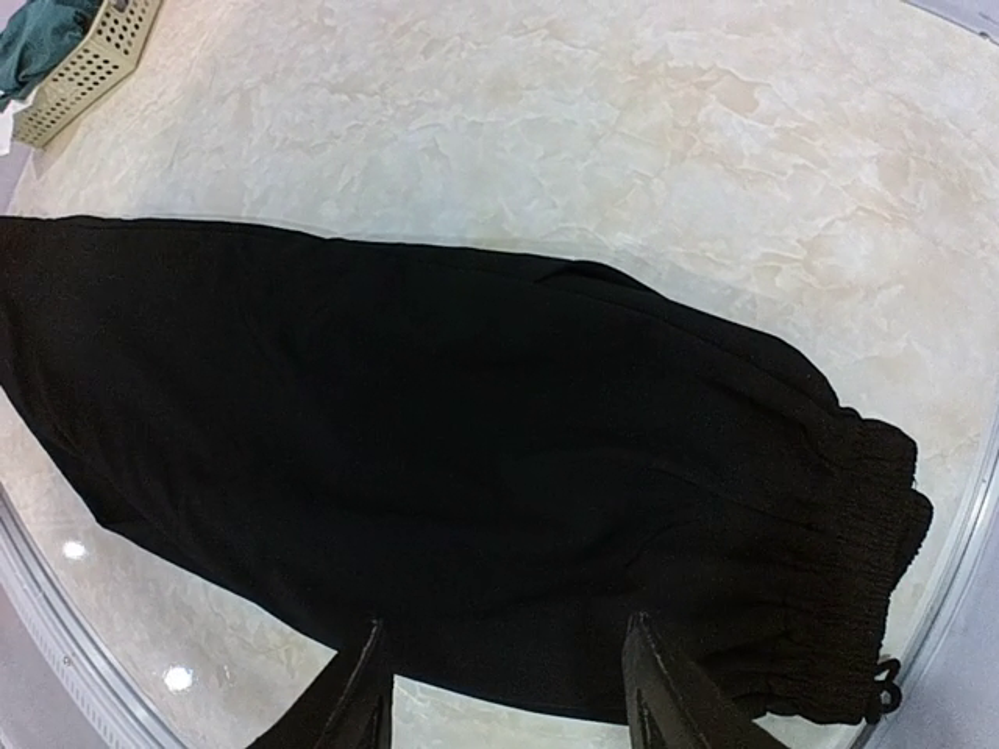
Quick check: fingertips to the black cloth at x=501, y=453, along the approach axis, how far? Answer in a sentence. Along the tool axis, the black cloth at x=501, y=453 sits beyond the tool tip by 0.147 m.
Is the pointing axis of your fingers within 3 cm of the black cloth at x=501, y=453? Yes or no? No
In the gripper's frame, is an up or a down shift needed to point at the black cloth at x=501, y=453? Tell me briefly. Go down.
